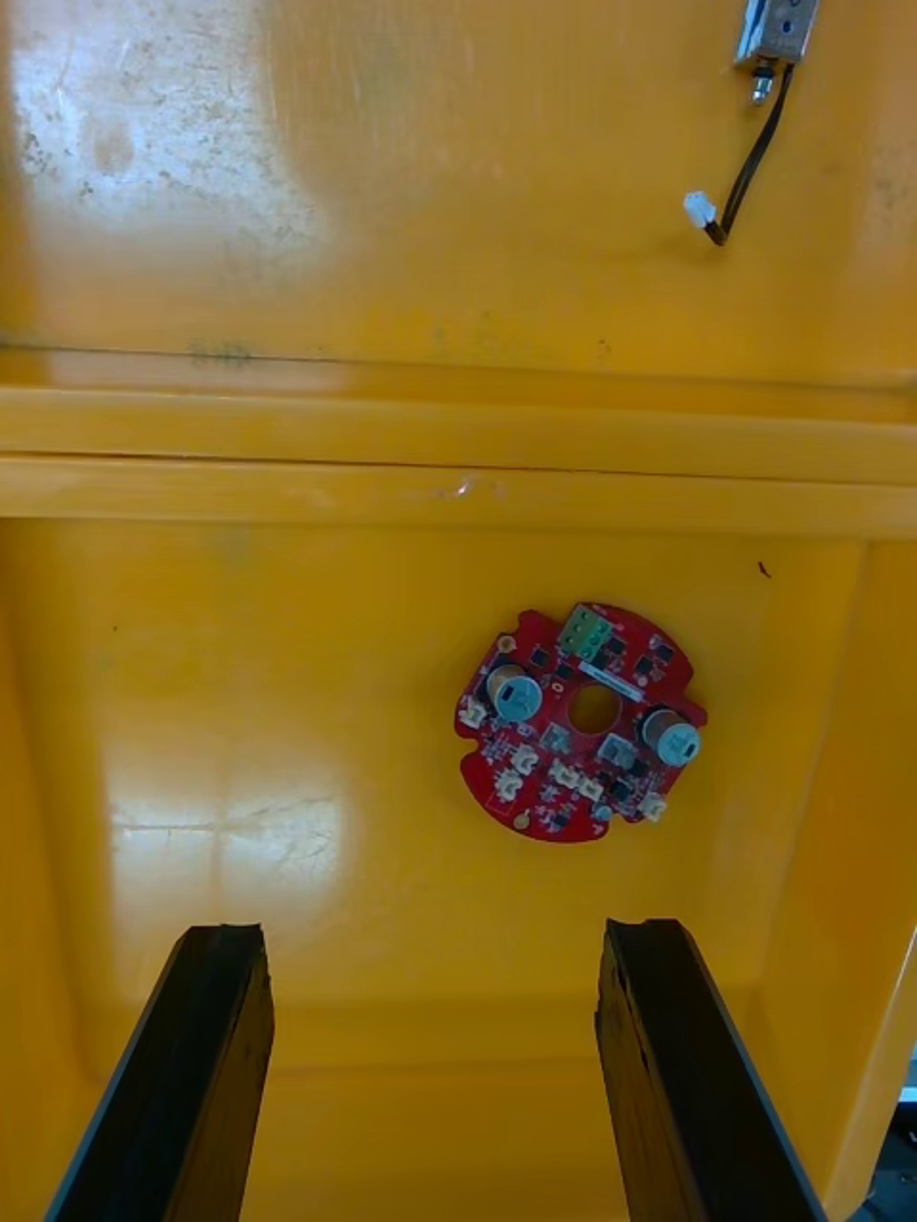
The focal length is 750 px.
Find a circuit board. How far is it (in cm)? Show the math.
Location: (530, 757)
Endpoints: (518, 831), (639, 616)
Apparent size = √((639 − 518)² + (831 − 616)²) = 247 px
True size ≈ 9.1 cm
Depth = focal length × true size / apparent size = 750 × 9.1 / 247 = 27.6 cm
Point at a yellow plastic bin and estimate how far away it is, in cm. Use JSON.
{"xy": [486, 316], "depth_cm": 23.2}
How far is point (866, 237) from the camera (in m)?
0.232
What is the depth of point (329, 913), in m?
0.306
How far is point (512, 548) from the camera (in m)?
0.257
